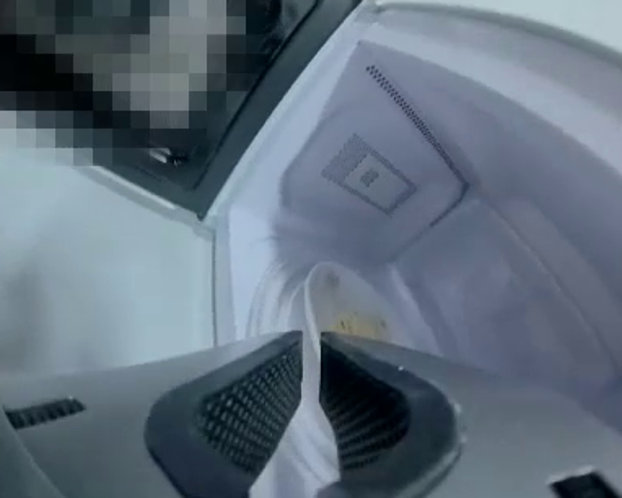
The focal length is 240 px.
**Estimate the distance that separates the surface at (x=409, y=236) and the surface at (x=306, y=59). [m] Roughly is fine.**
Approximately 0.27 m.

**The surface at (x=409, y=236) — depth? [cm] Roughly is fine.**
Approximately 34 cm.

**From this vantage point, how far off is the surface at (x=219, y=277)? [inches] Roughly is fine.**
Approximately 8 in.

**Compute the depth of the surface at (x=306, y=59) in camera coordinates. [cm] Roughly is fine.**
Approximately 15 cm.

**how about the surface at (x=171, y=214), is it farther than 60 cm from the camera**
No.

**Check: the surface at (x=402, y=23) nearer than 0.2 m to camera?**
Yes.

